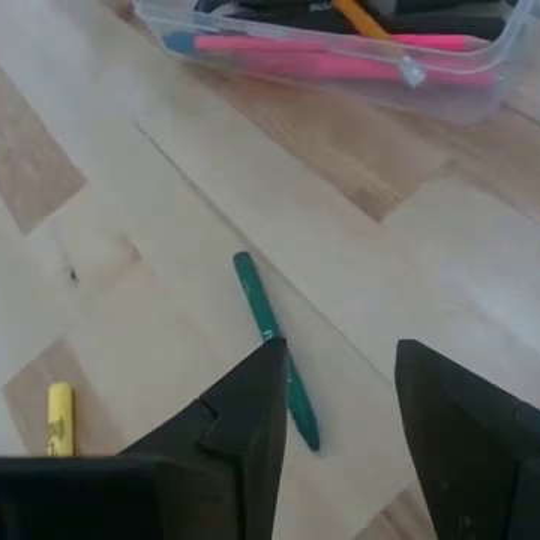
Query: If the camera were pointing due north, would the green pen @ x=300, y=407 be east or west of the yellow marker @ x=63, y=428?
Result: east
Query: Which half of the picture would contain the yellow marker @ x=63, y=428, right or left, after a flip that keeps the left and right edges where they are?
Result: left
